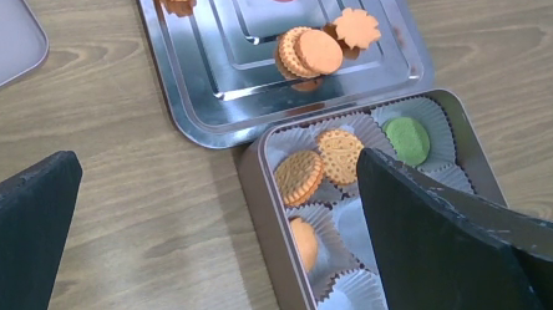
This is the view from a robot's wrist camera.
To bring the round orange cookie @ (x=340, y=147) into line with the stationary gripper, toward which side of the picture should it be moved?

left

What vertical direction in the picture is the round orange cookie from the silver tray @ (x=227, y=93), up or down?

down

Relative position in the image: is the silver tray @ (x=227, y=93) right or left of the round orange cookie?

left

